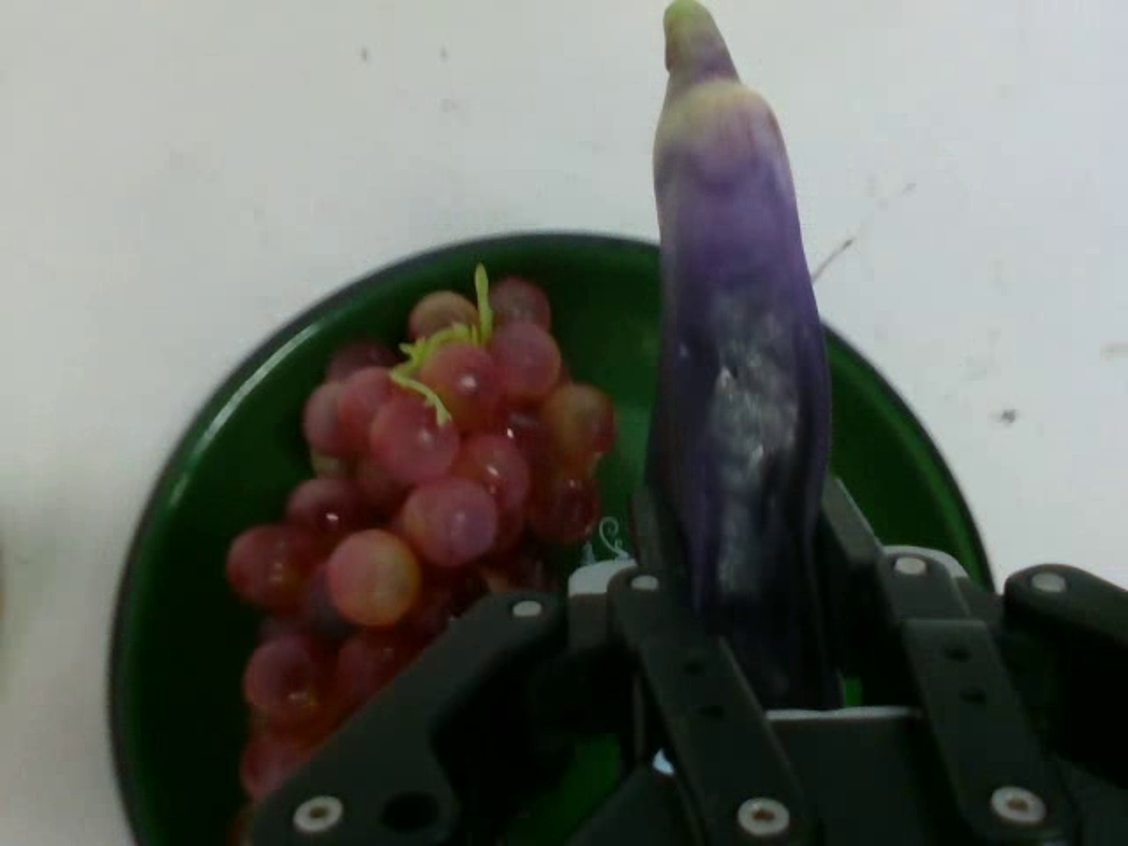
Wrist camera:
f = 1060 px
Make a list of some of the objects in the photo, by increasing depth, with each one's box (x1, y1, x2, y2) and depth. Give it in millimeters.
- red grape bunch: [226, 266, 617, 800], 238 mm
- green plate: [109, 234, 991, 846], 270 mm

